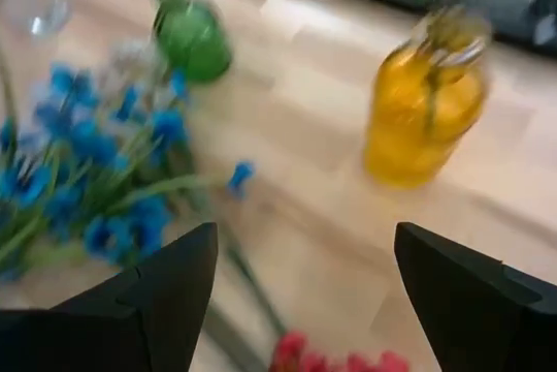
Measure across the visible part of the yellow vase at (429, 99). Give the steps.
Physical span ≈ 6.0 cm
Edge pixels: (382, 64), (468, 129)
Apparent span = sqrt((468 - 382)^2 + (129 - 64)^2) = 108 px
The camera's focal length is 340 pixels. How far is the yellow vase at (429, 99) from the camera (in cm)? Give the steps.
Depth = focal length * physical span / apparent span = 340 * 6.0 / 108 = 18.9 cm
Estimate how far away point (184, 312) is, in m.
0.078
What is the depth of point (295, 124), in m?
0.295
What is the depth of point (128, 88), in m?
0.307
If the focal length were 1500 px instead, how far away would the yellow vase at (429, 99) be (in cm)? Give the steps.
Depth = focal length * physical span / apparent span = 1500 * 6.0 / 108 = 83.3 cm
